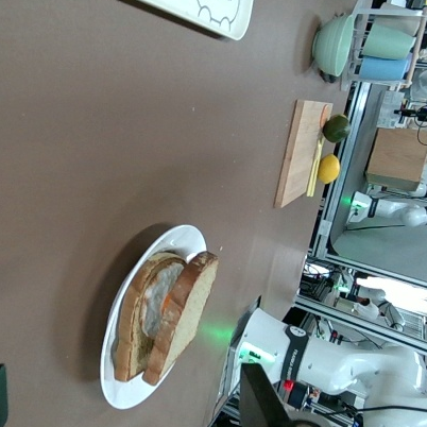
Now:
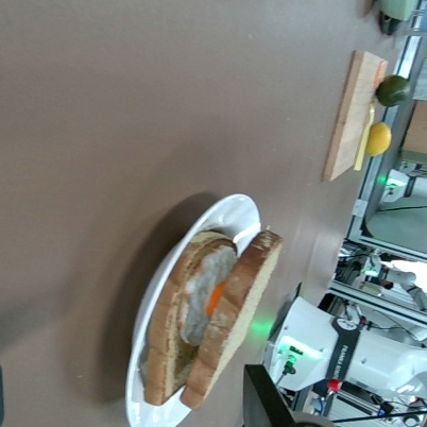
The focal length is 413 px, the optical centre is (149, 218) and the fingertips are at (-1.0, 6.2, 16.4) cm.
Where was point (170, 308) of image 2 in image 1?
[134, 309]
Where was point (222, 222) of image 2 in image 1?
[174, 245]
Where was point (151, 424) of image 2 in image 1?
[121, 397]
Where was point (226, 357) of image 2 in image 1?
[177, 346]
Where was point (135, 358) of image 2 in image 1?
[107, 346]
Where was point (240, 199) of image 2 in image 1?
[187, 228]
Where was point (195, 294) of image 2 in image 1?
[153, 299]
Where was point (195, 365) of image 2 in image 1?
[153, 352]
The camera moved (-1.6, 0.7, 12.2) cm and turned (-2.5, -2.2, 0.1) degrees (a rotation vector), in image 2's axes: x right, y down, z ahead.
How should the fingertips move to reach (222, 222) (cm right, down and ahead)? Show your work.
Same point in image 1: (174, 245)
Lens distortion: small
With the camera's turn undone = (174, 245) rotated by (2.5, 2.2, -0.1) degrees = (190, 227)
Parallax in x = 190 - 222 = -32 px
Pixels from centre = 190 - 149 = 41 px
Depth = (focal length · move right - pixels from centre · move ahead) / parallax = (413 · (-1.6) - 41 · 12.2) / (-32) = (-660.8 - 500.2) / (-32) = -1161 / (-32) = 36.3 cm
Right of the camera = (x - centre x) · depth / focal length = (222 - 149) · 36.3 / 413 = 6.4 cm
Down from the camera = (y - centre y) · depth / focal length = (222 - 218) · 36.3 / 413 = 0.4 cm
From the fingertips = (right, down, depth) - fingertips = (6.4, 0.4, 36.3) - (-1.0, 6.2, 16.4) = (7.4, -5.8, 19.9) cm
Between the fingers? no
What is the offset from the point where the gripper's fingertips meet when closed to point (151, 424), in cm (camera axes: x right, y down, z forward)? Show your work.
Same point in image 1: (121, 397)
Lens distortion: small
With the camera's turn undone = (121, 397) rotated by (2.5, 2.2, -0.1) degrees = (138, 376)
Parallax in y = 376 - 424 = -48 px
Pixels from centre = 376 - 218 = 158 px
Depth = (focal length · move down - pixels from centre · move ahead) / parallax = (413 · 0.7 - 158 · 12.2) / (-48) = (289.1 - 1927.6) / (-48) = -1638.5 / (-48) = 34.1 cm
Right of the camera ≈ 0.1 cm
Down from the camera ≈ 17.1 cm
From the fingertips = (right, down, depth) - fingertips = (0.1, 17.1, 34.1) - (-1.0, 6.2, 16.4) = (1.1, 10.9, 17.7) cm
Between the fingers? no
